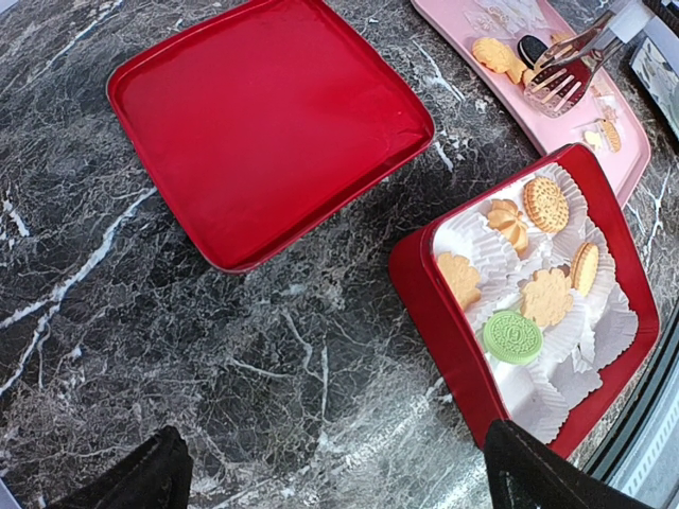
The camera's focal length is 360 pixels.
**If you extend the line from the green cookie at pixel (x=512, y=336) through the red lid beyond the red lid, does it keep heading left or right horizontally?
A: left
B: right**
A

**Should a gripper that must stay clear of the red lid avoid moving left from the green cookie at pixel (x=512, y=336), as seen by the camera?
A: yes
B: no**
A

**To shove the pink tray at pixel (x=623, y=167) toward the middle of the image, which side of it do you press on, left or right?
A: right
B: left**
A

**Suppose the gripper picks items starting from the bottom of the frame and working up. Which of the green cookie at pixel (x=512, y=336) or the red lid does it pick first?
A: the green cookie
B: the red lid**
A

